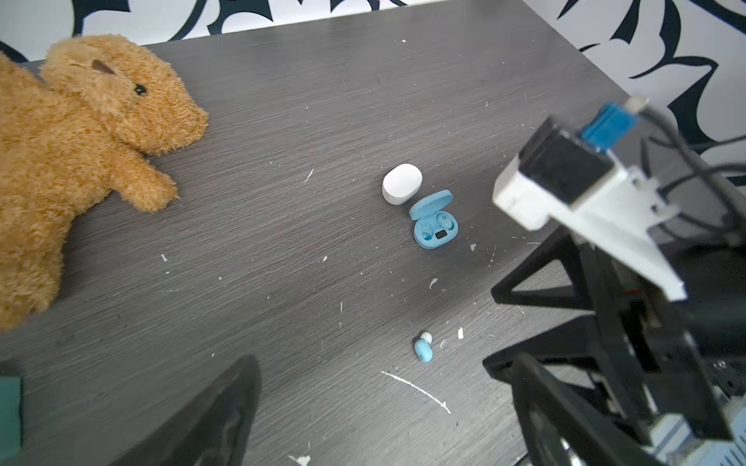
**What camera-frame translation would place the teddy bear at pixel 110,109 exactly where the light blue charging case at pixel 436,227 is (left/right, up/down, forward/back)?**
14.0in to the right; 4.6in down; 2.4in forward.

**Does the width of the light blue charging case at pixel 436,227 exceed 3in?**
No.

